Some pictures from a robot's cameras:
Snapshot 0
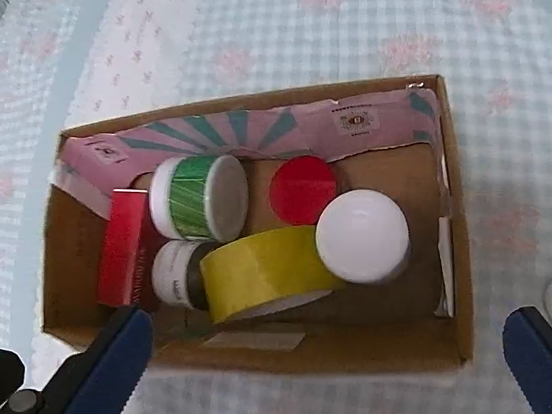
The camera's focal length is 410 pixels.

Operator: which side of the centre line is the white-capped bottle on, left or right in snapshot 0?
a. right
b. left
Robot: a
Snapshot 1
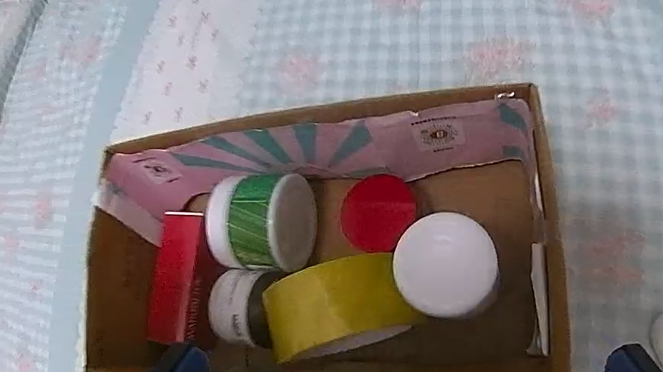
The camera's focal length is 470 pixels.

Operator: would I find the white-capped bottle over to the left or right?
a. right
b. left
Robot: a
